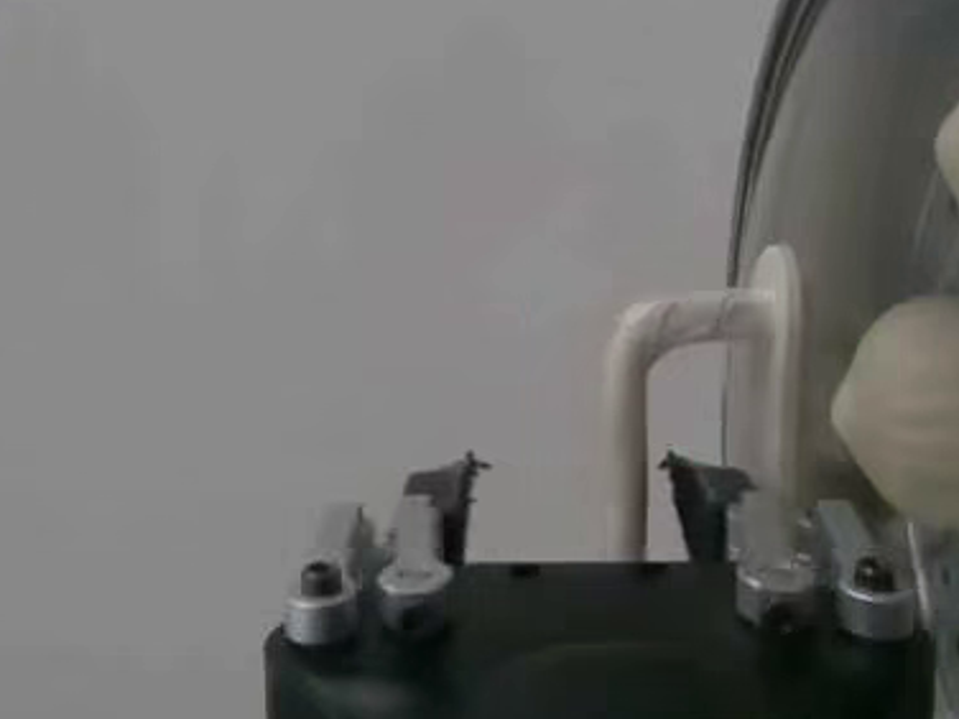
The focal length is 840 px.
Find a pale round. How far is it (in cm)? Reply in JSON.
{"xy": [937, 404], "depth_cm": 24.8}
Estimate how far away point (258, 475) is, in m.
0.547
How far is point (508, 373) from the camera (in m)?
0.560
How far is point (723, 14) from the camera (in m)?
0.586
